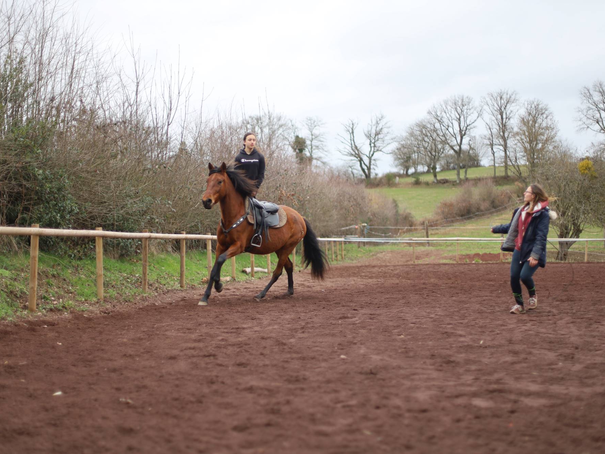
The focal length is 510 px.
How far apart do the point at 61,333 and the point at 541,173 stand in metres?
24.9

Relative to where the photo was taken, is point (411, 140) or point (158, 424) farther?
point (411, 140)

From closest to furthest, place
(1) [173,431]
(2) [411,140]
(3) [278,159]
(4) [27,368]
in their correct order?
(1) [173,431], (4) [27,368], (3) [278,159], (2) [411,140]

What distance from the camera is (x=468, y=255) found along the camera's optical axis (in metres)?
24.3

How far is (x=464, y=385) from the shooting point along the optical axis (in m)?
3.61

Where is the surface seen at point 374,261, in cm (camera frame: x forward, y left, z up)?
(2415, -342, -163)

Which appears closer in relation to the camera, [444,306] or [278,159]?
[444,306]

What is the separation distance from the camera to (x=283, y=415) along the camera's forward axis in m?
3.04

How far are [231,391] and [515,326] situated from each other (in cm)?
398

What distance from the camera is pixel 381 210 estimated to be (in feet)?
126

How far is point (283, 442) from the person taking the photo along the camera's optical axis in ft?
8.66

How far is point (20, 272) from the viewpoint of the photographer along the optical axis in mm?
8014

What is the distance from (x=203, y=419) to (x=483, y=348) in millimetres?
2955

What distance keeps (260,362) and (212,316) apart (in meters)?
2.83

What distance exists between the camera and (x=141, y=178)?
12.3m

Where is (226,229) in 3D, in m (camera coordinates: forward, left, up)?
(8.32, 1.24, -0.04)

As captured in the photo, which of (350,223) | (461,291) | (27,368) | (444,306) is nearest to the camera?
(27,368)

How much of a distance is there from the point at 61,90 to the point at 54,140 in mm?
1090

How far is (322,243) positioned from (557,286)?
606 inches

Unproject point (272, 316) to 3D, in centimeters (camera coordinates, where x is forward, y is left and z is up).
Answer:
(701, 41, -123)

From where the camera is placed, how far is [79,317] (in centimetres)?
694

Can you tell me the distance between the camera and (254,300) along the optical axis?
891 centimetres
